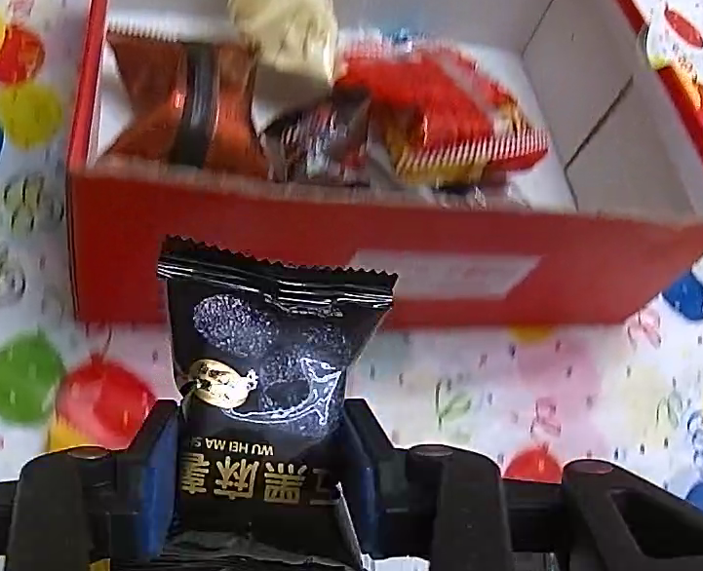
> Camera-to-point at (x=267, y=431) range?
14.1 cm
> Which of the point at (x=553, y=62) or the point at (x=632, y=103) is the shorter distance from the camera?
the point at (x=632, y=103)
> Of the point at (x=209, y=260) and the point at (x=61, y=51), which one is farther from the camera?
the point at (x=61, y=51)
> Tell me the distance from the camera to the point at (x=678, y=333).
38.9 cm
> From the viewpoint of this shot, is the point at (x=682, y=388) under 70 cm away?
yes
